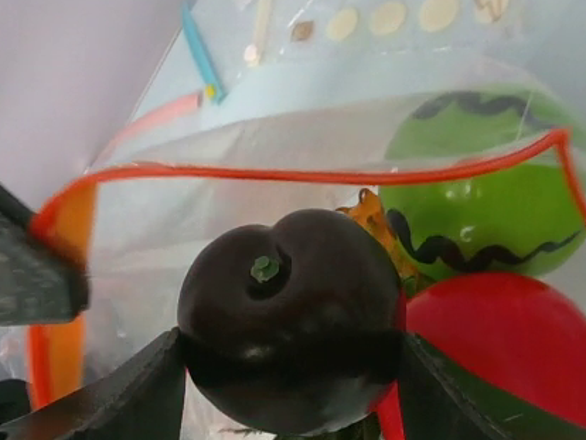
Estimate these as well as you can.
the dark fruit at column 288, row 310 distance from lens:
4.8 inches
the spot at pixel column 295, row 244 / the dark fruit at column 288, row 310 distance:
0.7 inches
measured depth of the spot at pixel column 84, row 6:
24.1 inches
lens-to-spot at pixel column 544, row 177 distance:
7.5 inches
nearer of the spot at pixel column 477, row 261 and the spot at pixel column 279, row 340:
the spot at pixel column 279, row 340
